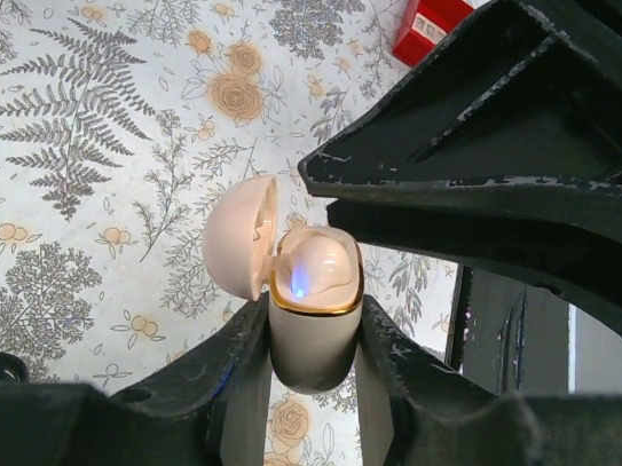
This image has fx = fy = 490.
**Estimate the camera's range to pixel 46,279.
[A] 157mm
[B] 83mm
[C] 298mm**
C

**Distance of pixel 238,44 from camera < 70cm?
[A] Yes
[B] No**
A

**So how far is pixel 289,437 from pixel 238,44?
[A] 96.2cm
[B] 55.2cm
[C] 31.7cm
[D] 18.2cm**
C

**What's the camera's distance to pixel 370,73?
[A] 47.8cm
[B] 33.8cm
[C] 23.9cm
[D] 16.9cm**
A

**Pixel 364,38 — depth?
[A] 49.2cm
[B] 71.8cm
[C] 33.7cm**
A

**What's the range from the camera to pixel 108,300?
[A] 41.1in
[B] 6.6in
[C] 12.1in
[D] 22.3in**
C

